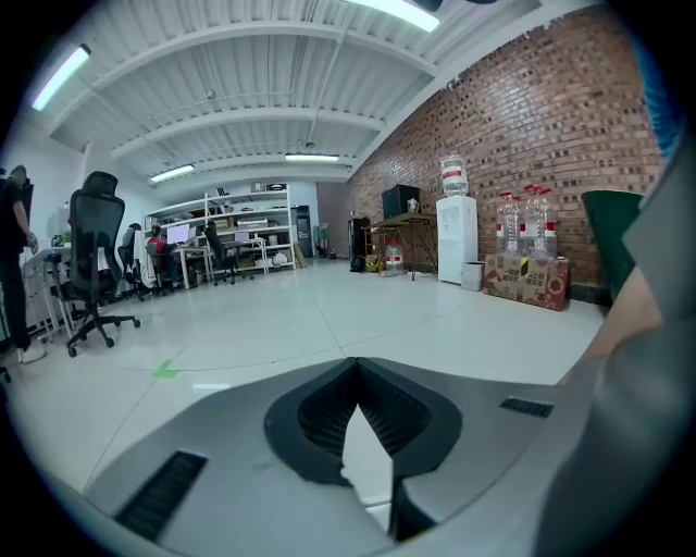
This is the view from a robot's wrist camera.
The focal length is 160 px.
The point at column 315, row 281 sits 87.9 in from the camera.
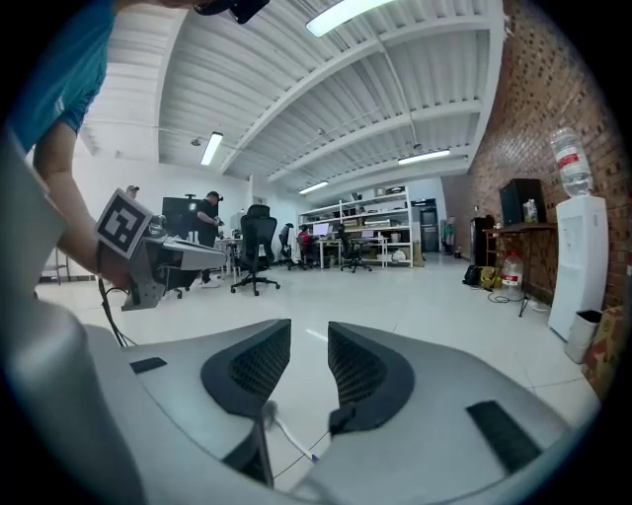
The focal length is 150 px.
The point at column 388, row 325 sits 38.0 in from the camera.
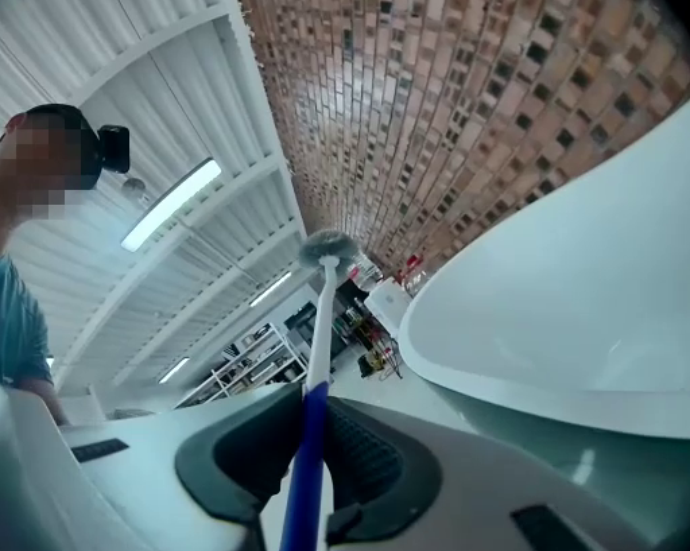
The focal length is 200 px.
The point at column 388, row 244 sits 63.0 in from the camera.
